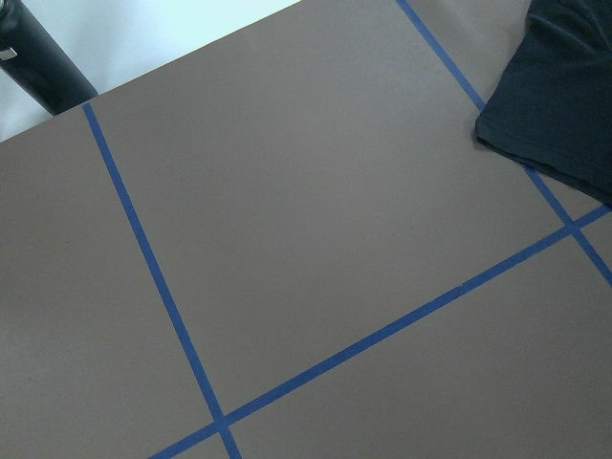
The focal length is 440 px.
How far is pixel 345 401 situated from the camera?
0.42 m

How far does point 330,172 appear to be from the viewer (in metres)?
0.49

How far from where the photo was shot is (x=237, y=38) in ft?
1.80

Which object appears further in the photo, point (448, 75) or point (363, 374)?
point (448, 75)

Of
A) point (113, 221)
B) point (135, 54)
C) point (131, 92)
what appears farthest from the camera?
point (135, 54)

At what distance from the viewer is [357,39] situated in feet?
1.77

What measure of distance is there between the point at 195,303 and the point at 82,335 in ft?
0.39

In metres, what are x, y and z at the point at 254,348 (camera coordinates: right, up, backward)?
(-0.051, -0.116, -0.443)

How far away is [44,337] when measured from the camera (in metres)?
0.46

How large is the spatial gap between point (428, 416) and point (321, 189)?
0.25 metres

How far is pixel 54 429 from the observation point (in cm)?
43.2

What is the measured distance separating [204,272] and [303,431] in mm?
187

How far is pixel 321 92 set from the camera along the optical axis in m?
0.52

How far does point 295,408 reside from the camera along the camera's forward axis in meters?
0.42

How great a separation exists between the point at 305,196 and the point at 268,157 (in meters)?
0.06

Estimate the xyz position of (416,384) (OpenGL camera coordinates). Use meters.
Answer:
(0.105, -0.146, -0.425)

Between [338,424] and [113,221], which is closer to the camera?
[338,424]

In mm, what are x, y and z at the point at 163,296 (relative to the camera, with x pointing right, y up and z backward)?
(-148, -68, -463)

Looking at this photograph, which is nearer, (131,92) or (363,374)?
(363,374)

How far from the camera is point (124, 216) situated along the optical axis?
0.49 meters

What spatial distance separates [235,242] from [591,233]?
1.213ft

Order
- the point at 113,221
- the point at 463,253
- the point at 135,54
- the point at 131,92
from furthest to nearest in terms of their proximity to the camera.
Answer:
the point at 135,54 → the point at 131,92 → the point at 113,221 → the point at 463,253

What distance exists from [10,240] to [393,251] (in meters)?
0.42
